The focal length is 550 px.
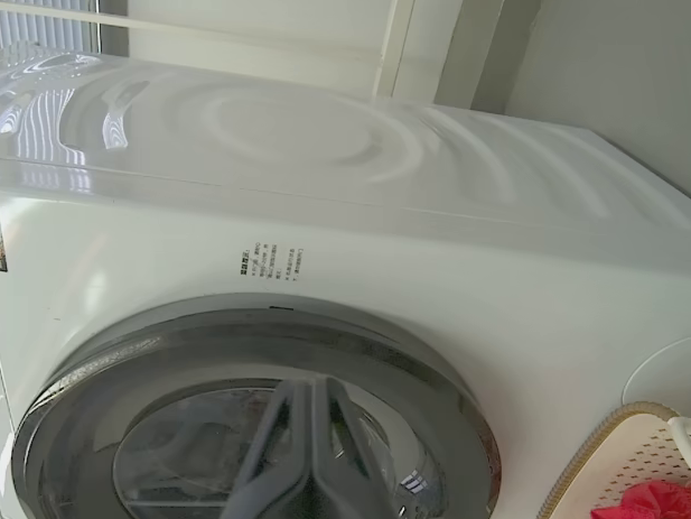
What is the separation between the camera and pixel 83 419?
46.4 centimetres

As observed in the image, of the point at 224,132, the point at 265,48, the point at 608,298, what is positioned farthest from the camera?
the point at 265,48

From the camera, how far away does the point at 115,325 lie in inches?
17.68

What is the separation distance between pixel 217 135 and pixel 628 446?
1.723ft

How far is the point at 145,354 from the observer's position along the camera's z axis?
42.9 centimetres

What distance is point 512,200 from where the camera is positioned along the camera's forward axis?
0.563 meters

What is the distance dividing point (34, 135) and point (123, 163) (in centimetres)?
10.1

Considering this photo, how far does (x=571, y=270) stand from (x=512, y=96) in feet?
2.721

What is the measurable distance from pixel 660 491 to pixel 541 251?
0.277 meters

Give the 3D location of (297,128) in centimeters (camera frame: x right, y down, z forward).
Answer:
(-5.8, -14.8, 66.0)

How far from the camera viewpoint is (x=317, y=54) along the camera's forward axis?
131.4cm

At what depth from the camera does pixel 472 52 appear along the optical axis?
124.3 centimetres

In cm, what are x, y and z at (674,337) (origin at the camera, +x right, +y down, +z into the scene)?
(29.6, 7.2, 51.7)

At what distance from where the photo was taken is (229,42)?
126.8 cm

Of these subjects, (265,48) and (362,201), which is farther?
(265,48)

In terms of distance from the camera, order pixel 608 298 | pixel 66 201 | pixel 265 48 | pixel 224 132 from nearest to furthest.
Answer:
1. pixel 66 201
2. pixel 608 298
3. pixel 224 132
4. pixel 265 48

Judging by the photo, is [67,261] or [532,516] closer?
[67,261]

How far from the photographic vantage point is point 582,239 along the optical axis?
0.505 meters

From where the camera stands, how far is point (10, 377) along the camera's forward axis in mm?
471

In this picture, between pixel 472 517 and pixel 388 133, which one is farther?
pixel 388 133

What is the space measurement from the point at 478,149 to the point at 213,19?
813 mm

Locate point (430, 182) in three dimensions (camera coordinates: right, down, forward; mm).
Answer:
(82, -74, 575)

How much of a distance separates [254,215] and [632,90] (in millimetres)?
631
